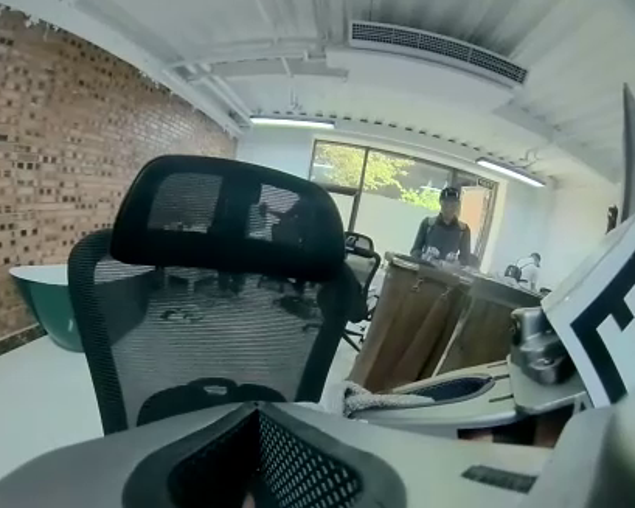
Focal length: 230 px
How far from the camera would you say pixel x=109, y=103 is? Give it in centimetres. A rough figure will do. It's 131 centimetres away.
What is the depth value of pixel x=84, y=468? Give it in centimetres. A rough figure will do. Maybe 3 centimetres.
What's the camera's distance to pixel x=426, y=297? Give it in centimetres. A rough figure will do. Close to 92 centimetres.
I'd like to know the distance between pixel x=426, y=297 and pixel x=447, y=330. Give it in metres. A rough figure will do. approx 0.18 metres
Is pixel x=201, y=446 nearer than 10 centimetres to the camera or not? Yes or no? Yes.
